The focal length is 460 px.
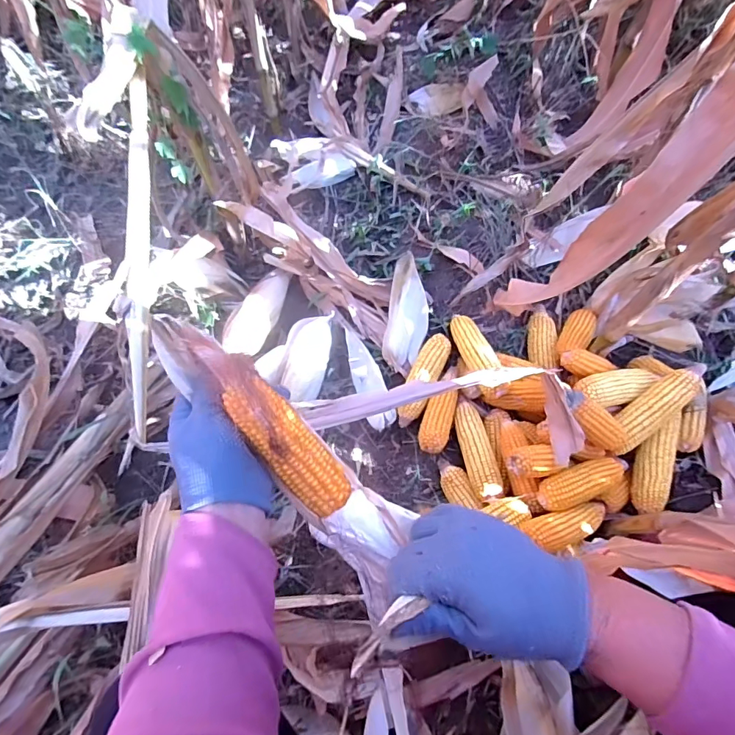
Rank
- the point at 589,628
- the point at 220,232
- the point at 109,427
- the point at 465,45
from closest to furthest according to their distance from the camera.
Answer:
the point at 589,628 < the point at 109,427 < the point at 220,232 < the point at 465,45

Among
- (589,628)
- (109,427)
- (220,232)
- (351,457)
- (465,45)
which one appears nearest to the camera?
(589,628)

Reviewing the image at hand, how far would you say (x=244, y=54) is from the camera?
122.9 cm

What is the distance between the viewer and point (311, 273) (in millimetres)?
946

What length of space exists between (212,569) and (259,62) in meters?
1.081

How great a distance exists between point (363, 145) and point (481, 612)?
105.0 centimetres

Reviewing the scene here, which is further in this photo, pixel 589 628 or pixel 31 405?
pixel 31 405

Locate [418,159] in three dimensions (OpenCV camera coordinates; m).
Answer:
(0.118, -0.480, 1.074)

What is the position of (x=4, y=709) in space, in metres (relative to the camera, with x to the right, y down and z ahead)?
(-0.379, 0.357, 0.485)

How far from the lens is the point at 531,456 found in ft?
2.163

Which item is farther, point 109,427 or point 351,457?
point 351,457

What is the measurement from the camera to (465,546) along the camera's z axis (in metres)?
0.297

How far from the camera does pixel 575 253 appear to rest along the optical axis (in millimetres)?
563

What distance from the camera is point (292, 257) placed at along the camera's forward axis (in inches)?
34.14

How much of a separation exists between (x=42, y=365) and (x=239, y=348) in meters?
0.316

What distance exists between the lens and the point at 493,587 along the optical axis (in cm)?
27.7

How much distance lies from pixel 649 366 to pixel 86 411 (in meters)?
0.996

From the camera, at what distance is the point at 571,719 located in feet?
1.992

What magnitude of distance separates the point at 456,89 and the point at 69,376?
103.1 centimetres

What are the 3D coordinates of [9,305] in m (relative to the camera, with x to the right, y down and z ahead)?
(-0.816, -0.142, 1.060)

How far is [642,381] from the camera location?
0.738 m

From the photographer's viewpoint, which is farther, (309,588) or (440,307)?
(440,307)

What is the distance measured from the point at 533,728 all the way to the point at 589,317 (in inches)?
25.42
